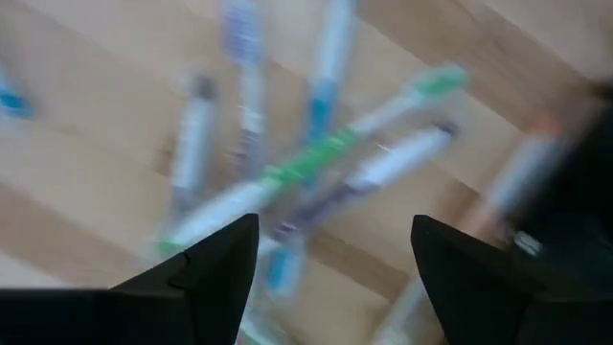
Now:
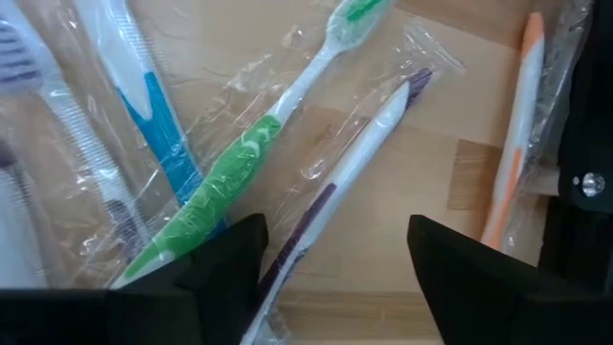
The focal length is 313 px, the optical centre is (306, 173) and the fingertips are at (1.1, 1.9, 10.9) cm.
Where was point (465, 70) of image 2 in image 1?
[477, 132]
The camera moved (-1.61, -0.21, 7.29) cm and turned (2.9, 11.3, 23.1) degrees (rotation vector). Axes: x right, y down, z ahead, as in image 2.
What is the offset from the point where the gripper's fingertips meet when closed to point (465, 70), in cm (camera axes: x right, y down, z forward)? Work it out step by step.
In image 1: (477, 132)
Lens distortion: small
Corrected for the turn = (477, 132) rotated by (-2.9, -11.3, -23.1) degrees = (381, 103)
Parallax in x = 381 - 465 = -84 px
Pixels from centre = 381 - 306 = 75 px
Depth = (focal length * move right - pixels from centre * move ahead) / parallax = (313 * (-1.61) - 75 * 7.29) / (-84) = (-503.93 - 546.75) / (-84) = -1050.68 / (-84) = 12.5 cm
Right of the camera = (x - centre x) * depth / focal length = (465 - 306) * 12.5 / 313 = 6.3 cm
Down from the camera = (y - centre y) * depth / focal length = (70 - 173) * 12.5 / 313 = -4.1 cm
From the fingertips = (right, down, depth) - fingertips = (6.3, -4.1, 12.5) - (1.1, 1.9, 10.9) = (5.2, -6.0, 1.6) cm
Between the fingers? no
